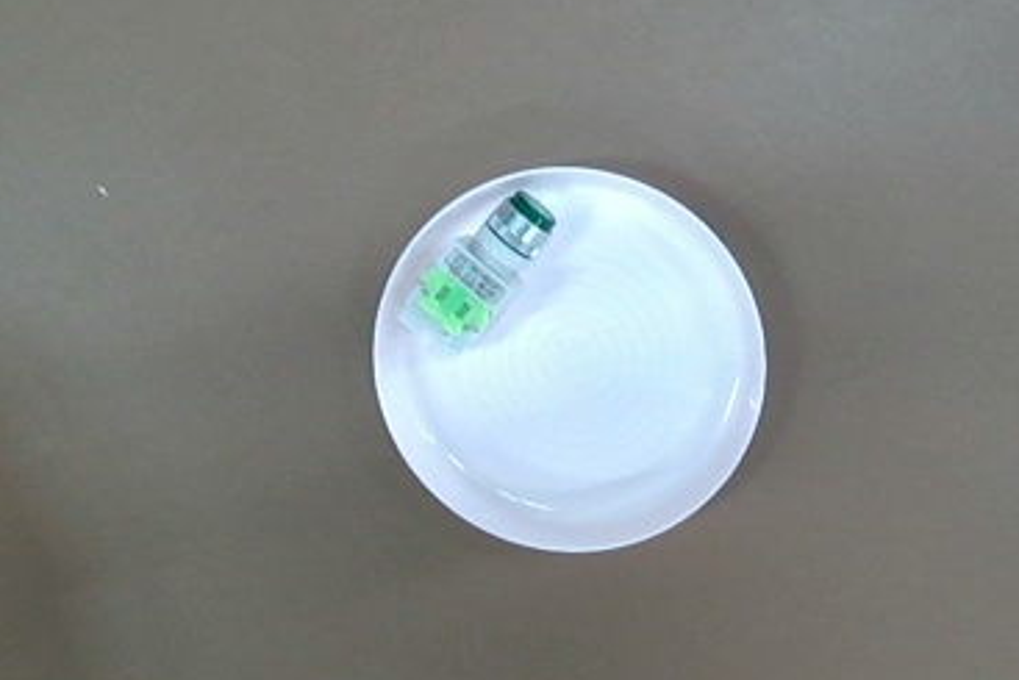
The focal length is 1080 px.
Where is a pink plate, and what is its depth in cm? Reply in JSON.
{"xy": [581, 464], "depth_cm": 52.6}
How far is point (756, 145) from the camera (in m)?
0.491
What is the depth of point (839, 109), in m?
0.486
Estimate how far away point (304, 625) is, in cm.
55.4
